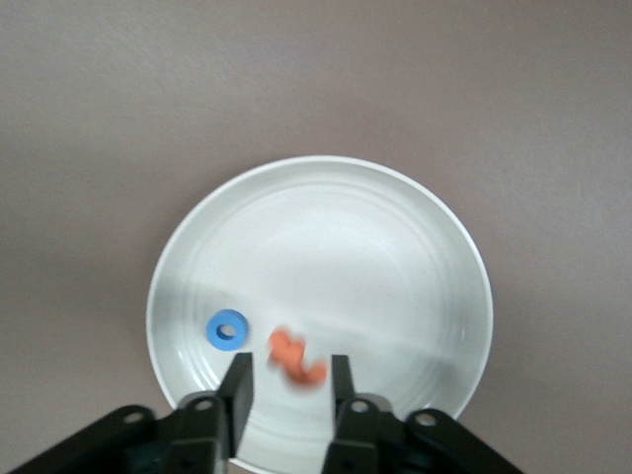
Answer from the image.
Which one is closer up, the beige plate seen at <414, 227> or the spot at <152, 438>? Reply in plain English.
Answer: The beige plate seen at <414, 227> and the spot at <152, 438> differ in depth, and the closer of them is the spot at <152, 438>.
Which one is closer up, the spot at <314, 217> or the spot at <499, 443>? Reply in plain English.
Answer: The spot at <314, 217> and the spot at <499, 443> differ in depth, and the closer of them is the spot at <314, 217>.
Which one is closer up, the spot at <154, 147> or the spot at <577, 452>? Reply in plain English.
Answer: The spot at <154, 147> and the spot at <577, 452> differ in depth, and the closer of them is the spot at <154, 147>.
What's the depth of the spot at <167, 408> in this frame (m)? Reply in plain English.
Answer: Measured from the camera, the spot at <167, 408> is 0.253 m away.
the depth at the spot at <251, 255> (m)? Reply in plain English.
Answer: Along the camera's viewing axis, the spot at <251, 255> is 0.231 m out.
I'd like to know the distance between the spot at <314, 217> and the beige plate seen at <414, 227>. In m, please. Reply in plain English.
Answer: distance from the spot at <314, 217> to the beige plate seen at <414, 227> is roughly 0.059 m
